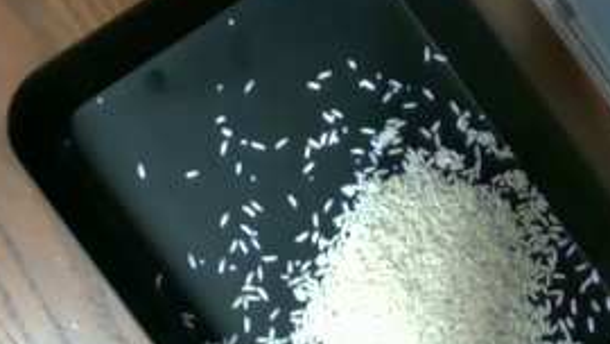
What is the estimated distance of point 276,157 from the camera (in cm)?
33.0

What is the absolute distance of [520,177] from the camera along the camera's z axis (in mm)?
340

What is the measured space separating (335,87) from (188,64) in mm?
66

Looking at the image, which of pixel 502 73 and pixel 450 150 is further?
pixel 450 150

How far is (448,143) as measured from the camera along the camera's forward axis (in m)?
0.338

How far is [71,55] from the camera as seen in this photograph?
31.1cm

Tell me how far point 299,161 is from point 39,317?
0.131 metres

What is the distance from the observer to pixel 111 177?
1.066 ft

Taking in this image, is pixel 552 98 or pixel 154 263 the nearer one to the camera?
pixel 154 263

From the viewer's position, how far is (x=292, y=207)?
32.9 centimetres

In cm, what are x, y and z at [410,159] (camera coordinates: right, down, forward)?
(4.8, -0.5, 33.5)

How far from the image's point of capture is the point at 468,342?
1.067 feet

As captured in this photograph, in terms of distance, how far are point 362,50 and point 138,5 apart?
101 millimetres

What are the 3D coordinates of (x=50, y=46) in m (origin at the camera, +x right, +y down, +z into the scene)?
(-0.112, -0.055, 0.331)

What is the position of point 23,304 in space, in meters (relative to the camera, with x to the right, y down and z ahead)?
(-0.121, 0.057, 0.320)

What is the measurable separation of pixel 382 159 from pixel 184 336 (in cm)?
11.8

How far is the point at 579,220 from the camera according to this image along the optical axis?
32.7 cm

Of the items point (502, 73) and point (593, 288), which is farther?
point (593, 288)

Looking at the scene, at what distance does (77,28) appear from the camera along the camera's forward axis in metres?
0.333

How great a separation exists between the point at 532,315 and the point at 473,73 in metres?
0.114

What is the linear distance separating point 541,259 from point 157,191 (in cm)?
17.8
